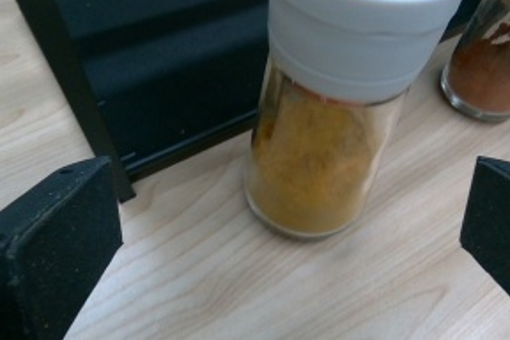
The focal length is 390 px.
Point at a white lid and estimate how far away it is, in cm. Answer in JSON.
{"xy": [360, 13], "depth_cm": 10.0}
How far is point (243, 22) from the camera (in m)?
0.292
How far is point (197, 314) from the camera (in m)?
0.181
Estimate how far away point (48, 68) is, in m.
0.270
